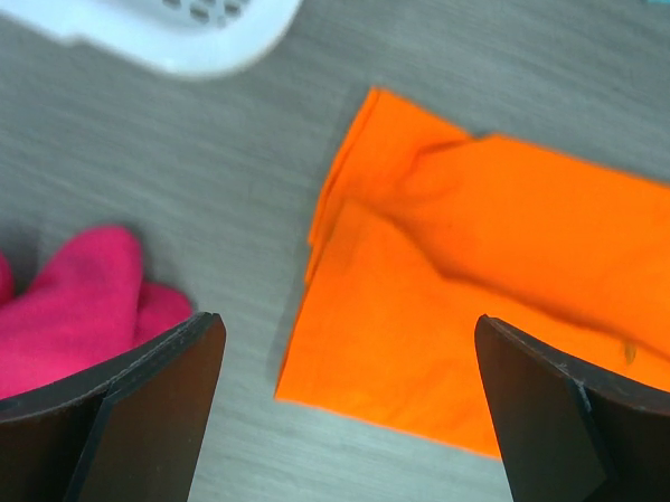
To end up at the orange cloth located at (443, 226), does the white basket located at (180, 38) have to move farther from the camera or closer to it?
farther
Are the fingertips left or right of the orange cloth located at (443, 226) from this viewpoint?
left
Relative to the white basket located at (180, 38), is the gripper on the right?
Yes
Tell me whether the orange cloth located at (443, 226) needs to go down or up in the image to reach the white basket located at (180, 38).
up
